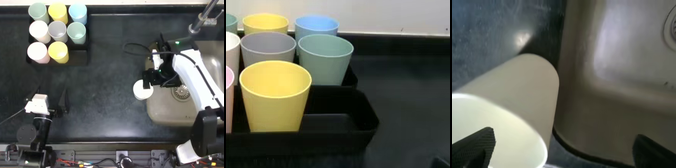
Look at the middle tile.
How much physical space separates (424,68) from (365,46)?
12.4cm

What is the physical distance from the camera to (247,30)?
1.228 feet

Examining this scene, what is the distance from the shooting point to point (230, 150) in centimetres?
25.0

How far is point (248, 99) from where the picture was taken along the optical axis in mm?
235

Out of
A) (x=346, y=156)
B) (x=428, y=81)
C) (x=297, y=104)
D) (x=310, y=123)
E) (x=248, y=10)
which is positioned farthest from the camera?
(x=428, y=81)

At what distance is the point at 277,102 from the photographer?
23.2 centimetres

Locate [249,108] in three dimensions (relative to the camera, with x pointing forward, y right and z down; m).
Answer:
(0.244, -0.091, 0.025)

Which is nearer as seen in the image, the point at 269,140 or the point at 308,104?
the point at 269,140

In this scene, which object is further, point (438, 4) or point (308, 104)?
point (438, 4)

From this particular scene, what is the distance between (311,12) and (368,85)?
17.0cm

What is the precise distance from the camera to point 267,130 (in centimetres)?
25.3

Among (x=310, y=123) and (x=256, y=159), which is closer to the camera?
(x=256, y=159)

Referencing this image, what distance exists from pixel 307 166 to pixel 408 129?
0.515 ft

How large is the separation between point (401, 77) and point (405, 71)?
0.03m

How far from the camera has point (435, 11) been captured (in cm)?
53.2

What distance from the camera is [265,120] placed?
0.24 meters

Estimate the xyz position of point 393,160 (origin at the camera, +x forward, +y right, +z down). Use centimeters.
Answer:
(30.0, 6.2, 8.9)

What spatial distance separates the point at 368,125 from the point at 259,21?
0.819ft

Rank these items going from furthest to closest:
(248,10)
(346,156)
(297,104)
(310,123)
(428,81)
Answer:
(428,81) → (248,10) → (310,123) → (346,156) → (297,104)

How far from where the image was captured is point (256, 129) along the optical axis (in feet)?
0.84

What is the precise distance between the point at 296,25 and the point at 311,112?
14.6cm

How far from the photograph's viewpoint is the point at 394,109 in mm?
391

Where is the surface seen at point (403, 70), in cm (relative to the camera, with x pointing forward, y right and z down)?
(50.2, 12.2, -2.5)
